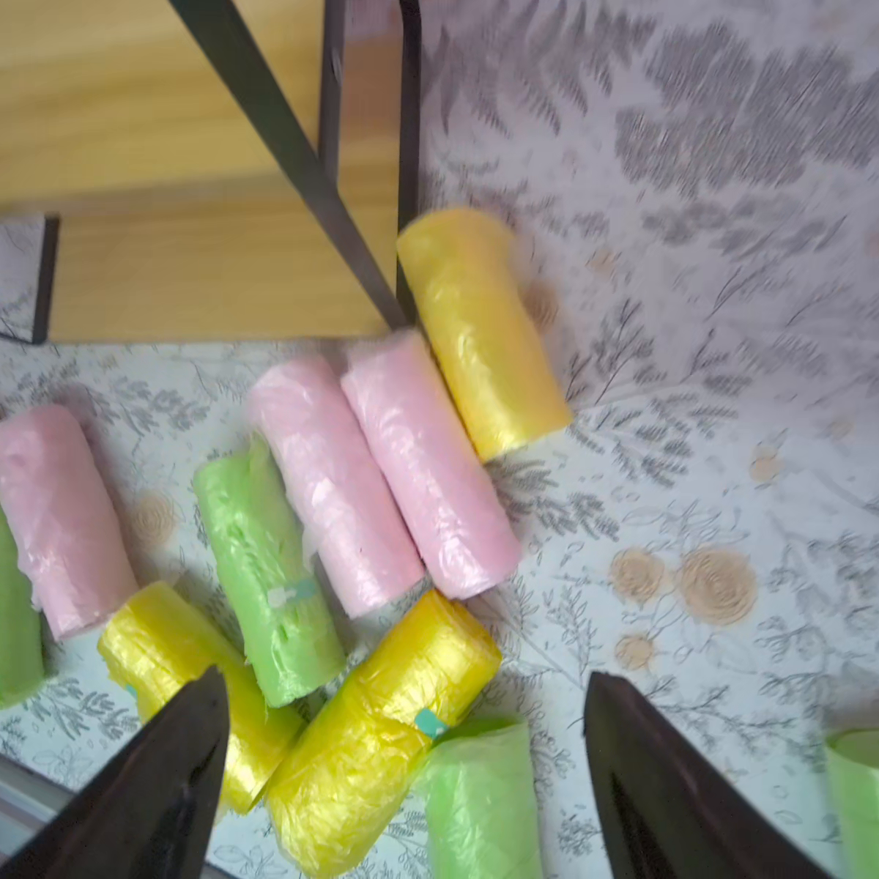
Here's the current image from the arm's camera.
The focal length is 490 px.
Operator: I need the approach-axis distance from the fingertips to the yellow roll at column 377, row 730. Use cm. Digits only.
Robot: 10.3
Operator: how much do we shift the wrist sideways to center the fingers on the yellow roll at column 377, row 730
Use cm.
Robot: 1.3 to the left
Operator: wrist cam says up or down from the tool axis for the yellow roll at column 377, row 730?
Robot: down
